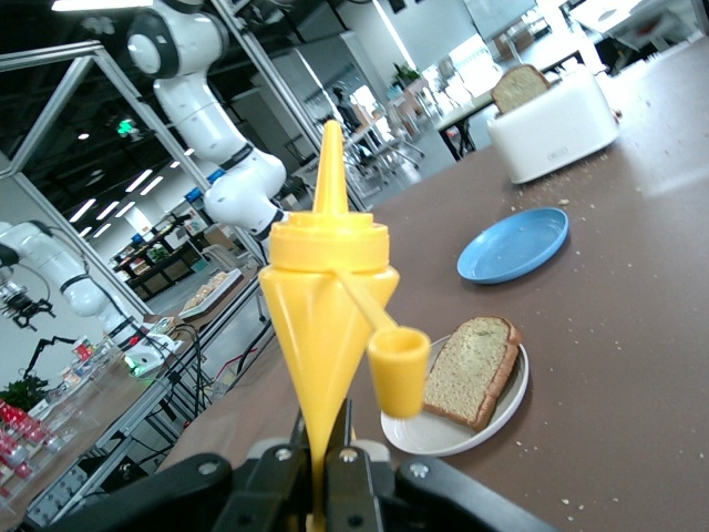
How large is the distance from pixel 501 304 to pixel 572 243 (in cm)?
15.4

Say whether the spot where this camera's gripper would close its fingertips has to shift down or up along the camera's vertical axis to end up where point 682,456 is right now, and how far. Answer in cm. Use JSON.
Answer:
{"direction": "down", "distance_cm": 8.7}

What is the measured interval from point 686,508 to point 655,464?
37mm

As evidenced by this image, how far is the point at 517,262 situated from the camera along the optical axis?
70.5 cm

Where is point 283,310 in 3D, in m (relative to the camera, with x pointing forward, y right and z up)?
(0.125, -0.022, -0.012)

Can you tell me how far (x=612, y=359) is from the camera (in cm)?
44.6

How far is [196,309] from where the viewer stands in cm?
192.2

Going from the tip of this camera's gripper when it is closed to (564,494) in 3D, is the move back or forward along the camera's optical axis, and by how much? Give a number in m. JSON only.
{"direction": "forward", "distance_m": 0.198}

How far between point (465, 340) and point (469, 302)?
6.24 inches

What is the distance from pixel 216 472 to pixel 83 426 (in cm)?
179.4

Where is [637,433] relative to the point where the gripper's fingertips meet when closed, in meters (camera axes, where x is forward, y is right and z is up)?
(0.203, 0.253, -0.084)

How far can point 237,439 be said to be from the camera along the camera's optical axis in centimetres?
77.6

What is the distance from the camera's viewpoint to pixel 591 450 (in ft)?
1.242

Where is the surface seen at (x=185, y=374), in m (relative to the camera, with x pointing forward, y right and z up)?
(1.597, -0.644, -0.396)

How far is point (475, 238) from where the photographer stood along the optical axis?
0.824 meters

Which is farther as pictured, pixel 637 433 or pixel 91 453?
pixel 91 453

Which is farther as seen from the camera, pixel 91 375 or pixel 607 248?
pixel 91 375

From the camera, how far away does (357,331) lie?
129 millimetres

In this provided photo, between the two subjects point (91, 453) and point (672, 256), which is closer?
point (672, 256)

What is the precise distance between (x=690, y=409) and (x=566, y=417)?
10.1 centimetres

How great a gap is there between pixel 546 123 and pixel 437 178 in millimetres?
631

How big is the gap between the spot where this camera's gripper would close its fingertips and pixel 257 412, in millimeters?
710

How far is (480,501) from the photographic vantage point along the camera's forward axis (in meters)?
0.097

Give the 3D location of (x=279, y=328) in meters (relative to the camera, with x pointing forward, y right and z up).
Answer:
(0.127, -0.023, -0.018)

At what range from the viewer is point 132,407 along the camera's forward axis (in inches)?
55.77

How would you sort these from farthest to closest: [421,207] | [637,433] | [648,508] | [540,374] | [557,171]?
1. [421,207]
2. [557,171]
3. [540,374]
4. [637,433]
5. [648,508]

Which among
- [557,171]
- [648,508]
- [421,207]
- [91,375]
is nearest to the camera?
[648,508]
